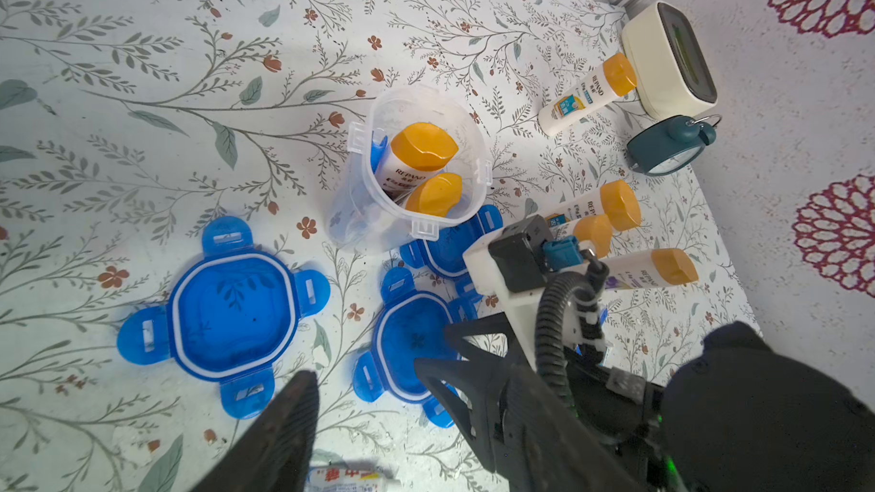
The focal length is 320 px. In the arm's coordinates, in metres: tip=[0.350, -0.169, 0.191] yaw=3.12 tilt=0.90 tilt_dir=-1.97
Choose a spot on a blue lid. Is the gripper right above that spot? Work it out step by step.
Blue lid: pixel (440, 254)
Where the gripper would land: (324, 349)
Offset right in the image ≈ 0.099 m
Offset up in the image ≈ 0.076 m
Image right, in the arm's axes = (cos(yaw), sin(yaw)) = (cos(3.12), sin(3.12)) = (-1.000, 0.022)
Image up, in the arm's axes = (-sin(yaw), cos(yaw)) = (-0.022, -1.000)
Move = offset right × image right + offset up × image up = 0.099 × (-1.000, 0.022) + 0.076 × (-0.022, -1.000) = (-0.101, -0.074) m
Goal = tip + move = (0.350, -0.169) + (-0.101, -0.074) = (0.249, -0.243) m
Length of the move = √((-0.101)² + (-0.074)²) = 0.125 m
Lined up (within 0.02 m)? 0.125 ≥ 0.02, so no
